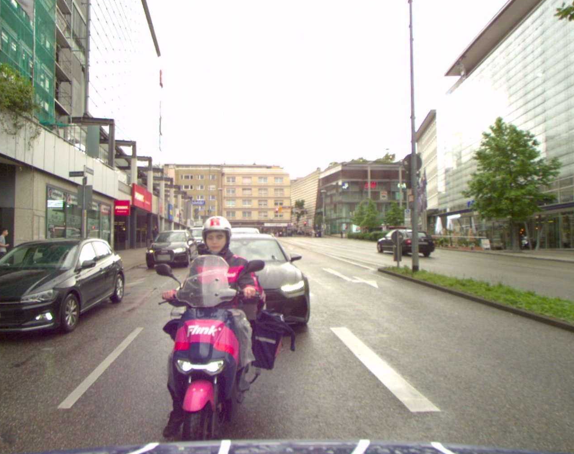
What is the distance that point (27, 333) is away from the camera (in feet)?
16.8

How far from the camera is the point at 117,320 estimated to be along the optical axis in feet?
23.9

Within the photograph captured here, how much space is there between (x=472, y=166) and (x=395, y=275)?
1856 inches

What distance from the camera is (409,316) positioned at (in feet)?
26.4

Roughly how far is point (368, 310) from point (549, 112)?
128 ft

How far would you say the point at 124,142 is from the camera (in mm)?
28010

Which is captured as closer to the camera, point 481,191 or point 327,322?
point 327,322

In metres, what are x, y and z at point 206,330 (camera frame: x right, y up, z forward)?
(-0.61, -0.76, 2.93)

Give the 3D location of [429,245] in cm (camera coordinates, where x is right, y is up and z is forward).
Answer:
(701, -100, 2247)

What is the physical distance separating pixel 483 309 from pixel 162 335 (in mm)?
7128

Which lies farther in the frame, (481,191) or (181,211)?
(181,211)

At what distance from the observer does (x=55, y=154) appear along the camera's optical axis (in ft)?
49.5

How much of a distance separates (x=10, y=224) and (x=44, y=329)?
32.8 ft

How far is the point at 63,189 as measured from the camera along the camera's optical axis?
53.0ft

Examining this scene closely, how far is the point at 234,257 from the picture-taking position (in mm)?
3382

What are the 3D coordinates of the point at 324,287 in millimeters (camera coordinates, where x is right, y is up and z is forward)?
(903, -1665, 11470)

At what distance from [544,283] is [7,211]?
1740 centimetres

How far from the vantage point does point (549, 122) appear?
39.6m

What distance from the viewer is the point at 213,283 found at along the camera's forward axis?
10.7 ft

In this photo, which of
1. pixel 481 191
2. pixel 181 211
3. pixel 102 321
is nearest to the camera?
pixel 102 321

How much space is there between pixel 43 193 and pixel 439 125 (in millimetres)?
66860

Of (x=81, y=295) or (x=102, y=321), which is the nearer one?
(x=81, y=295)

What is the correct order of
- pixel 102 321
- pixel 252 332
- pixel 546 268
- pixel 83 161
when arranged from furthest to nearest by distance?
pixel 546 268
pixel 83 161
pixel 102 321
pixel 252 332
